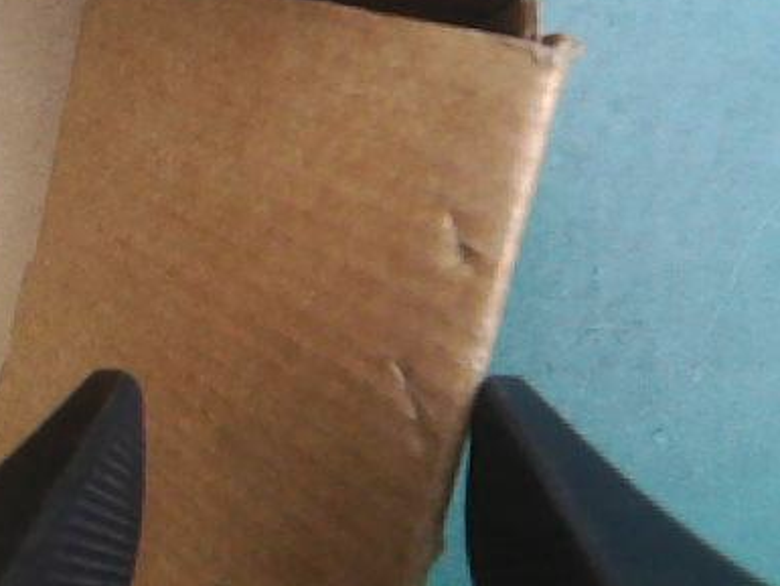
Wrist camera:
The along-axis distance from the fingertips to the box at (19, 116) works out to eleven centimetres.
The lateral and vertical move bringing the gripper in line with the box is six centimetres to the left and one centimetre up.
